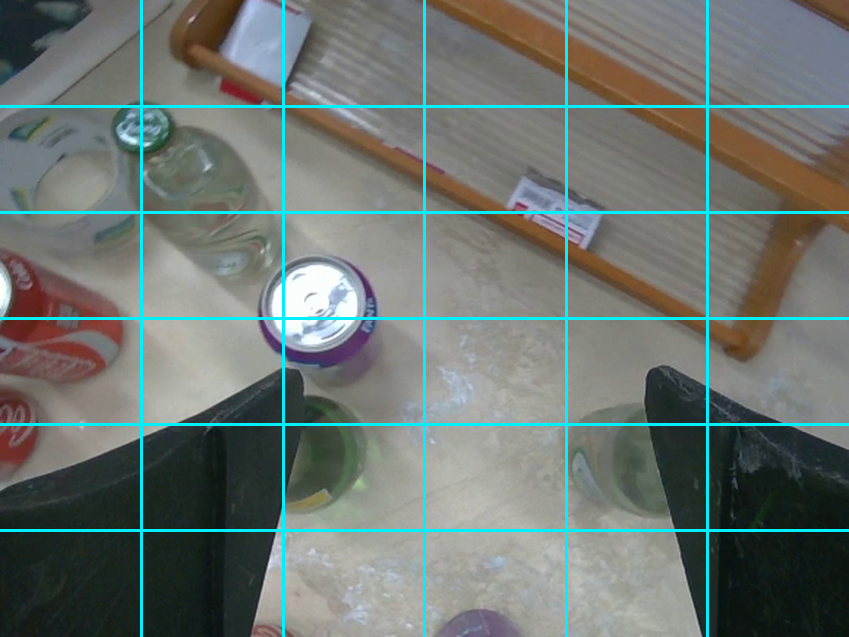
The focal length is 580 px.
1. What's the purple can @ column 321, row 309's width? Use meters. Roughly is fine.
0.06
